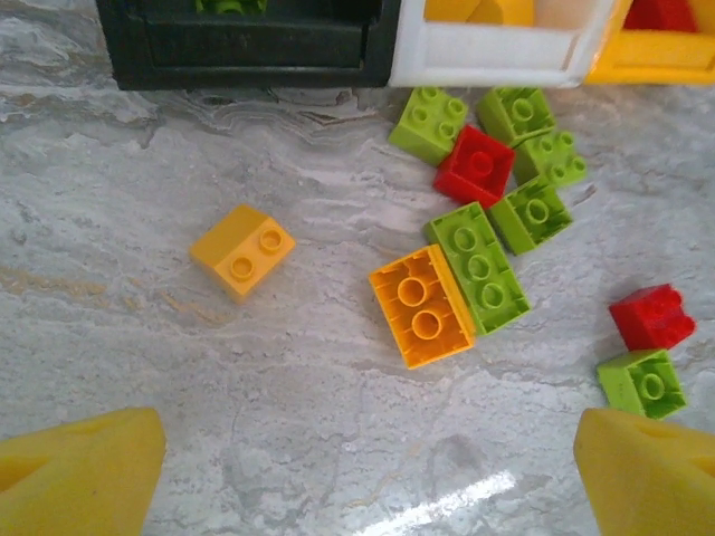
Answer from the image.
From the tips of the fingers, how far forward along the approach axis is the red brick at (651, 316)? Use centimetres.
About 13.8 centimetres

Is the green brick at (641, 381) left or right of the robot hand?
Right

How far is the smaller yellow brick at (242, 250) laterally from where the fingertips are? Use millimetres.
Left 50 millimetres

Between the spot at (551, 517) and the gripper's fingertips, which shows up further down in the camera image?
The spot at (551, 517)

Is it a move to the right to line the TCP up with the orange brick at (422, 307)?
Yes

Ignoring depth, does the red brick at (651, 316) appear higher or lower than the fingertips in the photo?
Higher

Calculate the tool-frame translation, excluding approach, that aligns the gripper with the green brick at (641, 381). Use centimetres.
Right 14.3 centimetres and down 7.9 centimetres

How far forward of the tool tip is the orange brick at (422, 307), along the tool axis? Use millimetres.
About 106 millimetres

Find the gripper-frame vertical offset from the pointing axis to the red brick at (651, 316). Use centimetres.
Down 5.5 centimetres

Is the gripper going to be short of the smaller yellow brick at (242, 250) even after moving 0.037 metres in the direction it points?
Yes

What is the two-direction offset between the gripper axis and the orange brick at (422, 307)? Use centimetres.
Right 2.5 centimetres and down 3.1 centimetres

